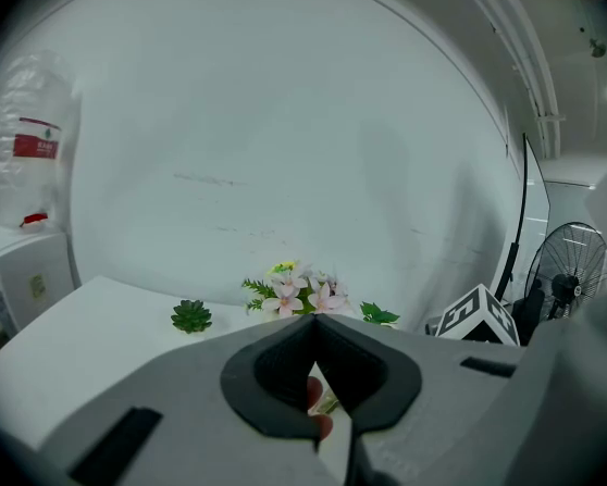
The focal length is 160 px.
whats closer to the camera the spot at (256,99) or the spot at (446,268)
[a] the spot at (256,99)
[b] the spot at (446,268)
a
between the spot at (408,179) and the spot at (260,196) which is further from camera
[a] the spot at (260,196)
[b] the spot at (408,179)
b
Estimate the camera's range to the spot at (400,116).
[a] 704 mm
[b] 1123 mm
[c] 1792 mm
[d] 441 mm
d
